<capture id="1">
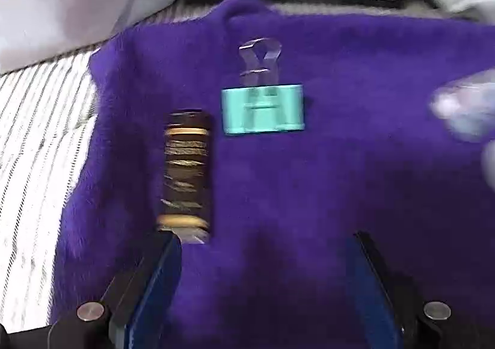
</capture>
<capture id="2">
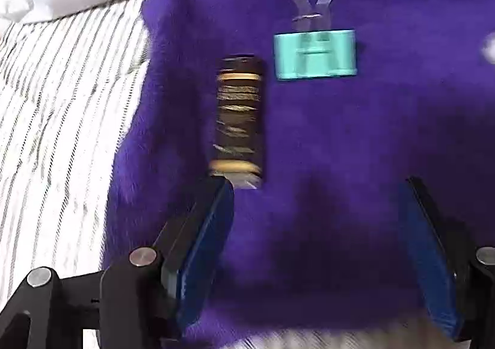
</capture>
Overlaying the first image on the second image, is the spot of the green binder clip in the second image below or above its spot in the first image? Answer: above
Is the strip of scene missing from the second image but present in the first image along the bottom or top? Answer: top
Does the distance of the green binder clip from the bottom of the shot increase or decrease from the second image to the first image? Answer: decrease
